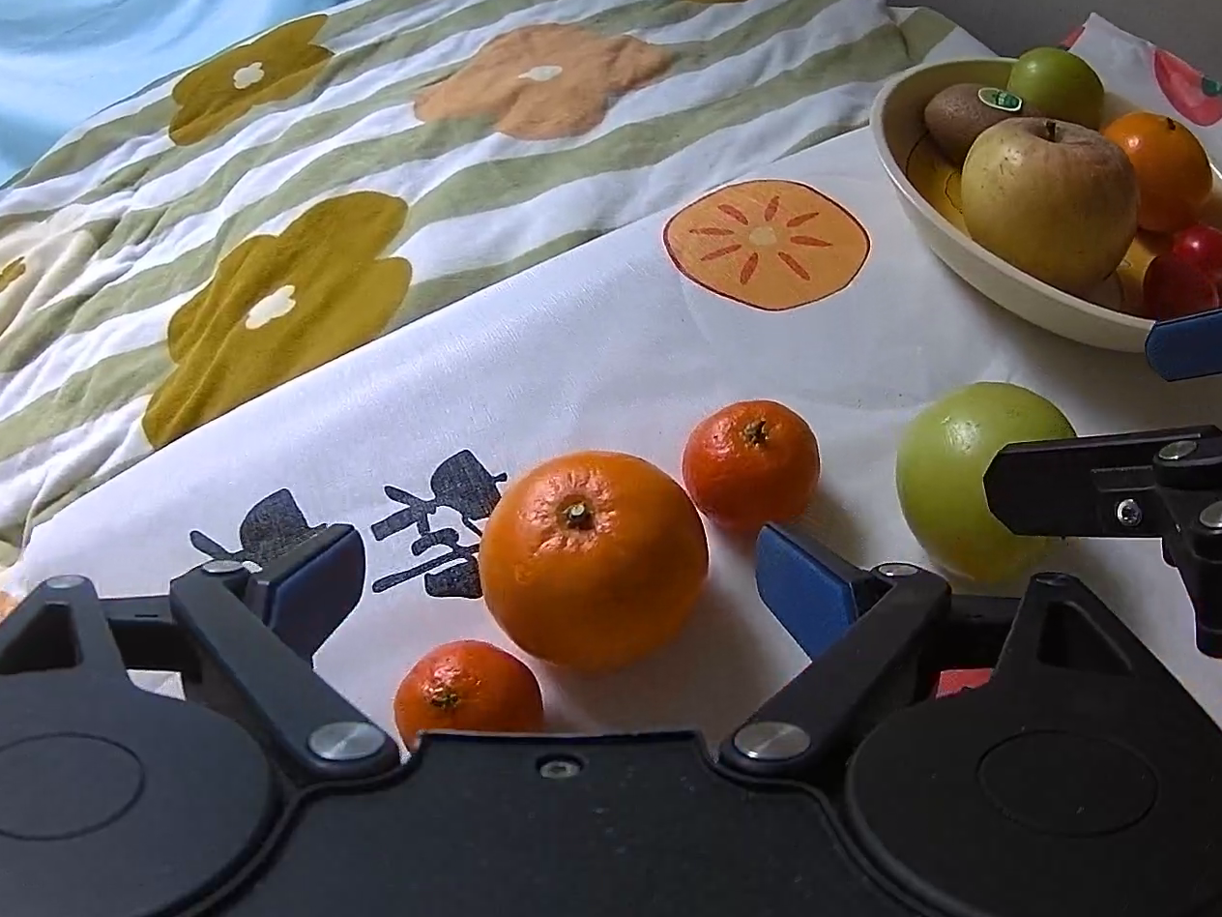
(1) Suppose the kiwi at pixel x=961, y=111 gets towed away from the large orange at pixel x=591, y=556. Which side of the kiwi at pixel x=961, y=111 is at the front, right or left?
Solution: right
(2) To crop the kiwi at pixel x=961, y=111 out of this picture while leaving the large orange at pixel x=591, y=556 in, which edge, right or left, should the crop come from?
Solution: right
